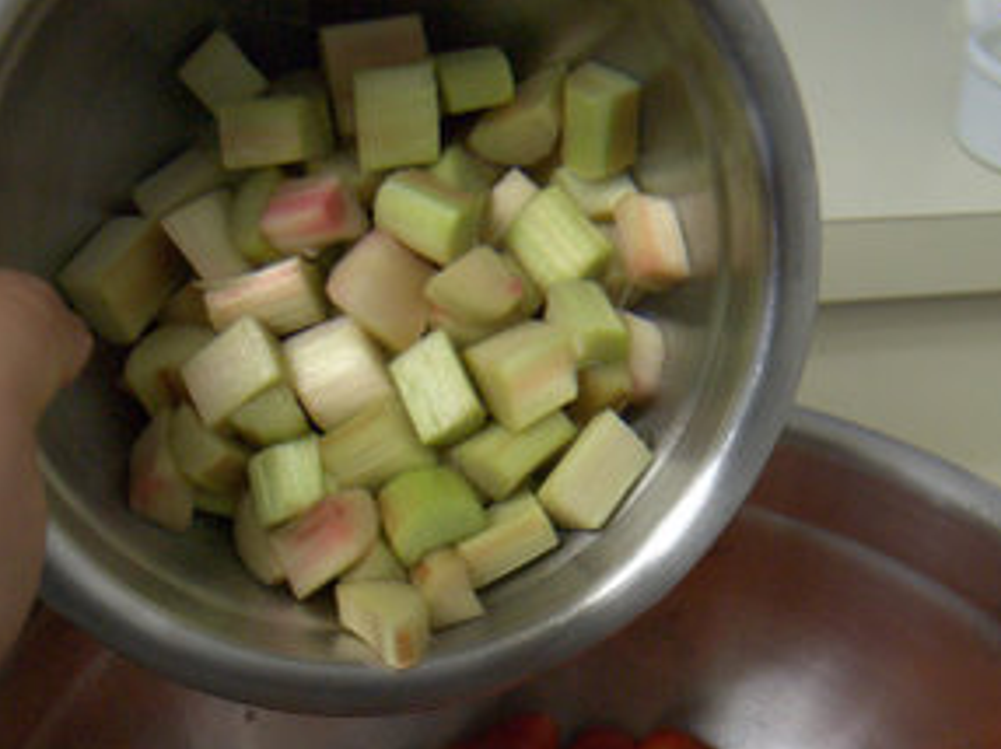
From where the picture was taken, the green rhubarb piece at (x=124, y=278) is about 43.5cm away.
Width-wise, the green rhubarb piece at (x=124, y=278) comes in at 2.0cm.
